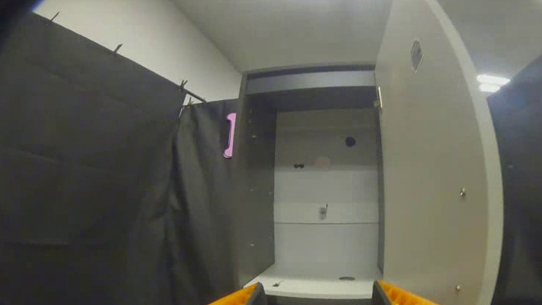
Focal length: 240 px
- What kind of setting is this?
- An indoor space screened off with curtains
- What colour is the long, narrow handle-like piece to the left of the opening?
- Pink
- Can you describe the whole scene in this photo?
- A tall cupboard stands open, with its pale door swung out to the right and an almost empty interior. Dark fabric hangs on both sides, and a long, narrow item is fixed near the cupboard's left edge. The tips of a gripper show at the bottom of the photo.
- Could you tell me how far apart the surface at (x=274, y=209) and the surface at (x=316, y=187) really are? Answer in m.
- ~0.067 metres
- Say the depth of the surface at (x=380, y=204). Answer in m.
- ~0.272 metres
